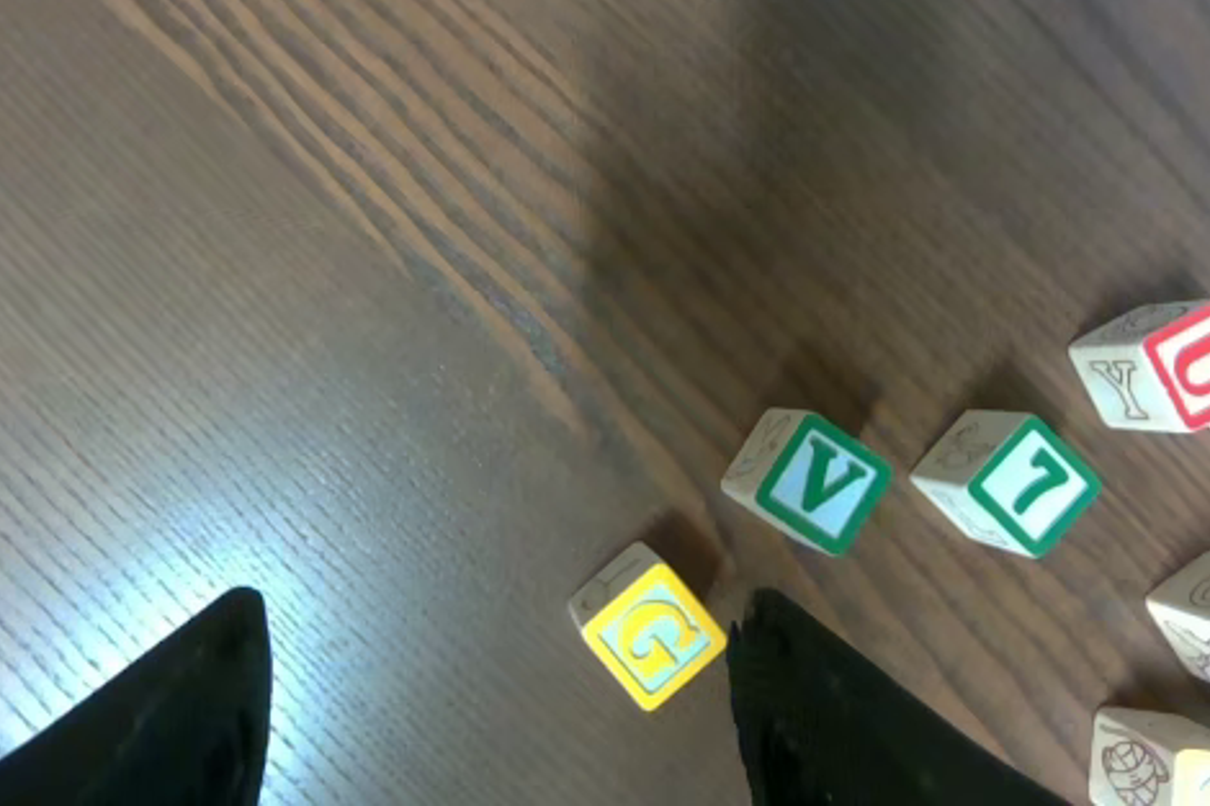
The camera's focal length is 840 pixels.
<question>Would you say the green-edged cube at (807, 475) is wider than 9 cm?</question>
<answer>no</answer>
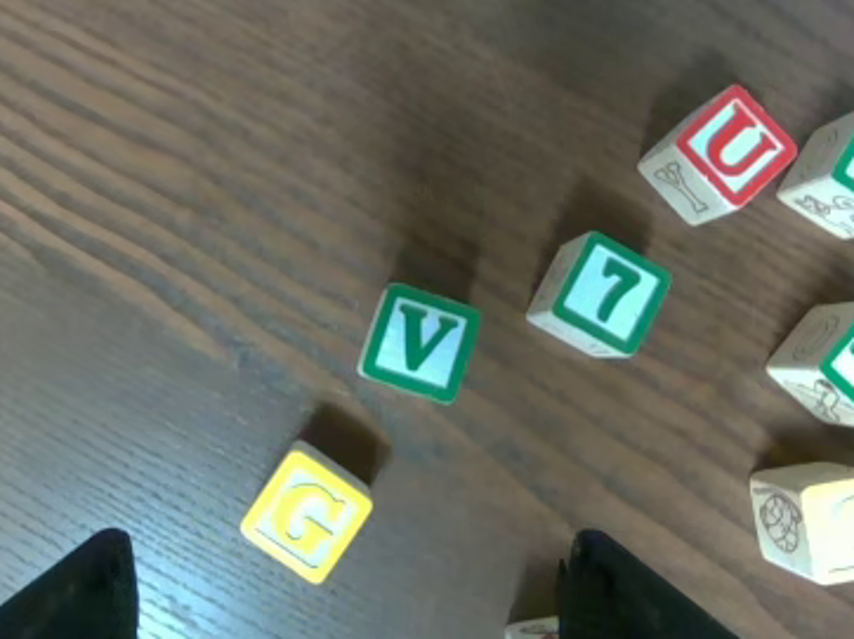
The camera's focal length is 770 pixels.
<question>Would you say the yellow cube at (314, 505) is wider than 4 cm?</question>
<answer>no</answer>
